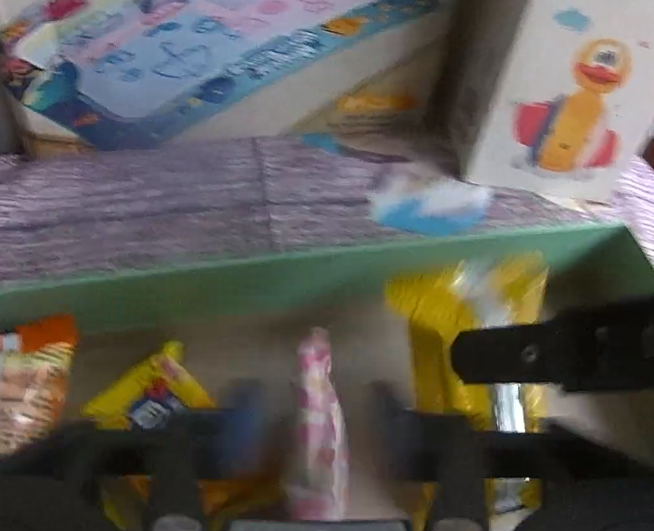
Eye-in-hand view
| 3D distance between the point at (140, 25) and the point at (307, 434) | 24.8 centimeters |
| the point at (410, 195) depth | 31.5 centimeters |
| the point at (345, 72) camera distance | 31.1 centimeters |
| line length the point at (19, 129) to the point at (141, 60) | 10.9 centimeters |
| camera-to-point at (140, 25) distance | 24.5 centimeters |
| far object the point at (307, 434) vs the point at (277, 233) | The point at (277, 233) |
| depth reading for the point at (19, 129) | 28.0 centimeters |
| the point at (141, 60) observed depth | 26.6 centimeters |
